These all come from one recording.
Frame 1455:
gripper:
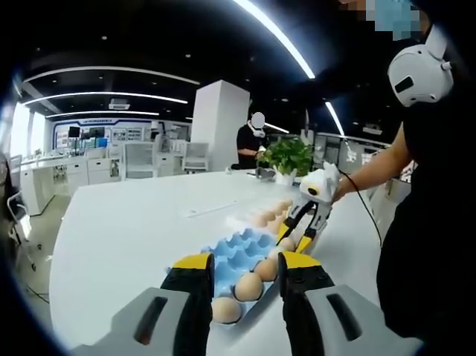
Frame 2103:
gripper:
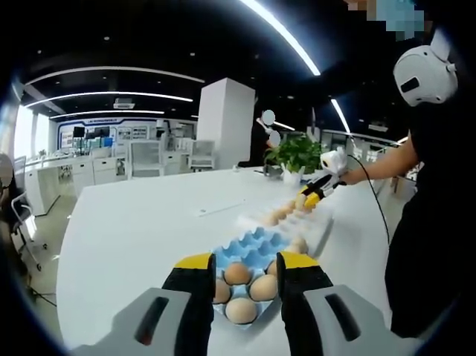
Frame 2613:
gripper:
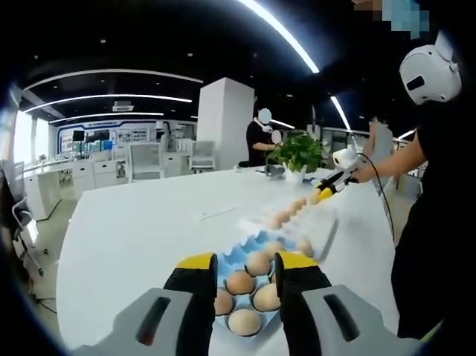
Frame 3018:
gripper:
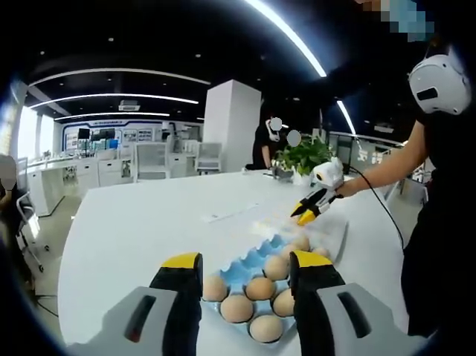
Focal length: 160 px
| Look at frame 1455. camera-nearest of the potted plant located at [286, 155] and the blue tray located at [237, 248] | blue tray |
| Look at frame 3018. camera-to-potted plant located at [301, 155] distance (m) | 0.90 |
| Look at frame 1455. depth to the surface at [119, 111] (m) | 4.43 |
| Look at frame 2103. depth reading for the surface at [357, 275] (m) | 0.22 |
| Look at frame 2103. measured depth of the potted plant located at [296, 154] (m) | 0.90 |
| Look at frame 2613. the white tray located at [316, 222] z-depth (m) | 0.42 |
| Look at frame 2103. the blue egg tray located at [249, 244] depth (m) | 0.31 |
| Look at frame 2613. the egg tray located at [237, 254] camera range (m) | 0.29 |
